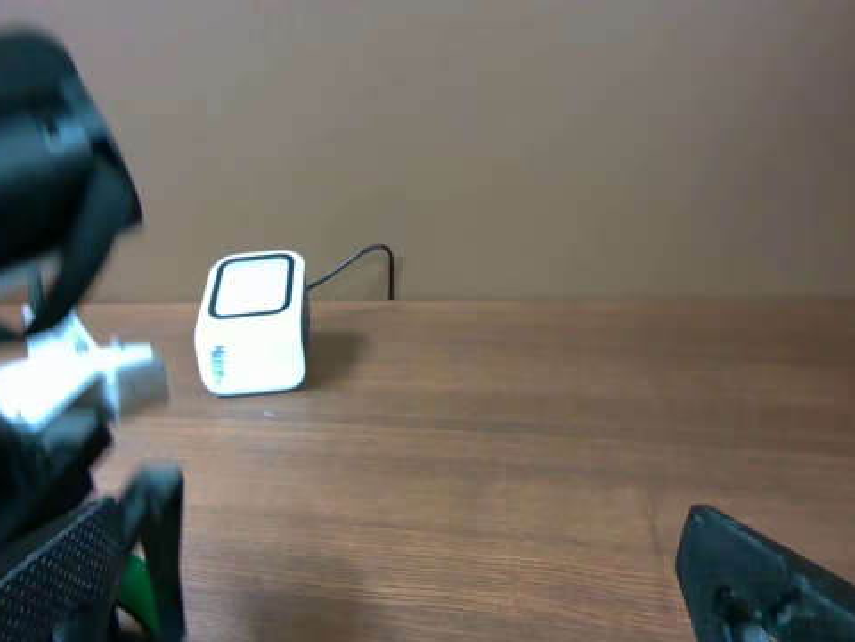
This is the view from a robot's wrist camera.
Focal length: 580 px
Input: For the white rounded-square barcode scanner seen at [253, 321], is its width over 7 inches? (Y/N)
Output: N
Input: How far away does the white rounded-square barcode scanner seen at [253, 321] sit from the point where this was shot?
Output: Approximately 48.2 centimeters.
